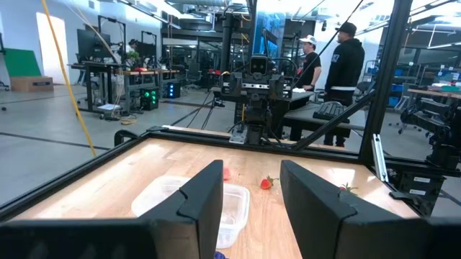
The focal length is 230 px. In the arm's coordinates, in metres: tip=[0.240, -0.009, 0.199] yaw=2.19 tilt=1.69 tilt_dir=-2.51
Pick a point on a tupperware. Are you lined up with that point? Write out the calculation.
Tupperware: at (161, 191)
Where the gripper would land if lowered vertically: below the picture
Error right in the picture ≈ -0.138 m
Error up in the picture ≈ 0.325 m
Picture right, in the arm's axes = (cos(yaw), sin(yaw)) = (cos(2.19), sin(2.19)) = (-0.580, 0.814)
Picture up, in the arm's axes = (-sin(yaw), cos(yaw)) = (-0.814, -0.580)
Move = error right · picture right + error up · picture up = -0.138 · (-0.580, 0.814) + 0.325 · (-0.814, -0.580) = (-0.185, -0.301) m
New position = tip + move = (0.240, -0.009) + (-0.185, -0.301) = (0.055, -0.310) m
Distance to move = √((-0.185)² + (-0.301)²) = 0.353 m
Lined up (within 0.02 m)? 0.353 ≥ 0.02, so no
